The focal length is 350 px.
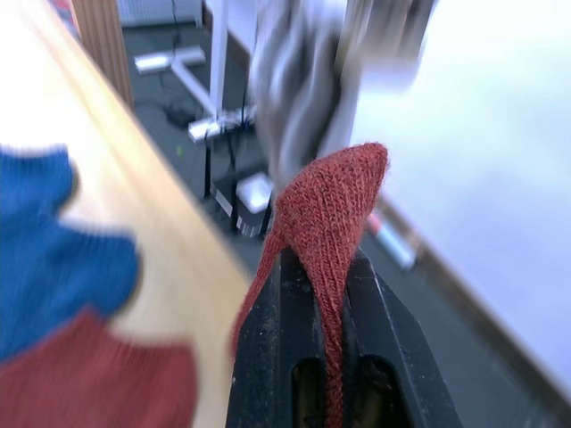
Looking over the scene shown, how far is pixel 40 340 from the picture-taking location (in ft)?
0.611

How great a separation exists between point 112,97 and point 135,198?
128mm

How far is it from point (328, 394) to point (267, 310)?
1.8 centimetres

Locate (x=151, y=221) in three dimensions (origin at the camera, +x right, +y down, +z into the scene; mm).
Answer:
(-98, 6, 256)

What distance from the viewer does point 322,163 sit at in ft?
0.266

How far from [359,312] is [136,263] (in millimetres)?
201

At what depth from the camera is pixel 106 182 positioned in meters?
0.268

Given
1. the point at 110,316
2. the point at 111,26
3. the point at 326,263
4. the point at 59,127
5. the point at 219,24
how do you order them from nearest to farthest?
the point at 326,263, the point at 110,316, the point at 59,127, the point at 111,26, the point at 219,24

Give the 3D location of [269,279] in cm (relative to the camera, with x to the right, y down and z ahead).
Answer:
(-0.3, 1.3, 7.0)

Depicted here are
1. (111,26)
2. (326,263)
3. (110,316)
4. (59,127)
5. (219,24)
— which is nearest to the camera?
(326,263)

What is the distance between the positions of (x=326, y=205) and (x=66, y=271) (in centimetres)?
20.2

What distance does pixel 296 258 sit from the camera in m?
0.075

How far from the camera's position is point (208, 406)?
191mm

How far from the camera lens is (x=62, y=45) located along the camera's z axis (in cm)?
36.8

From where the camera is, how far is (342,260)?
70mm

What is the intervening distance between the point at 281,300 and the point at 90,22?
1.584 ft

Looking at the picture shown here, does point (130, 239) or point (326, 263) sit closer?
point (326, 263)

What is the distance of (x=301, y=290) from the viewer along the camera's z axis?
66 mm

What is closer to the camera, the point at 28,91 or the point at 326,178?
the point at 326,178

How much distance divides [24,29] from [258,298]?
18.61 inches

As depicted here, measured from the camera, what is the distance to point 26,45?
0.363 metres

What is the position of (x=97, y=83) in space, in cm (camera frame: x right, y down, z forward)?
(-18.3, -12.8, 33.9)
